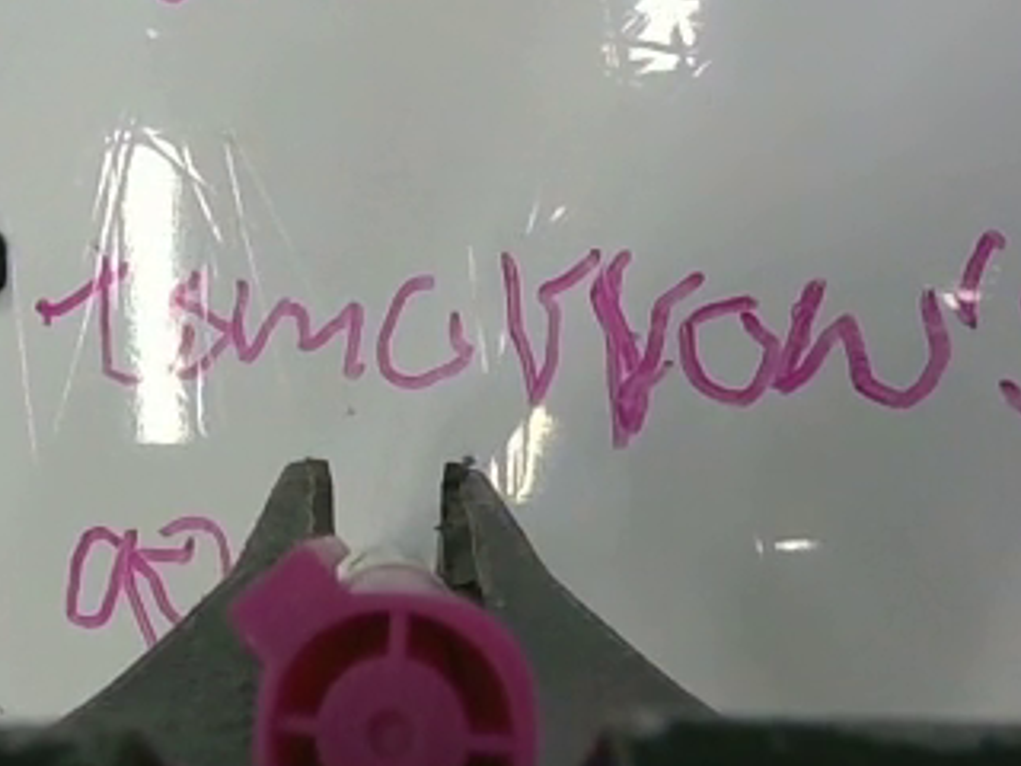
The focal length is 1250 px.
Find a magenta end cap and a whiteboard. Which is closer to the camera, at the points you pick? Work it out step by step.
Magenta end cap: pixel (394, 700), depth ~ 6.2 cm
Whiteboard: pixel (783, 68), depth ~ 18.0 cm
Depths: 6.2 < 18.0
Closer to the camera: magenta end cap
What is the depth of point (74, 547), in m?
0.236
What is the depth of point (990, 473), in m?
0.180
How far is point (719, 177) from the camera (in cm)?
18.6
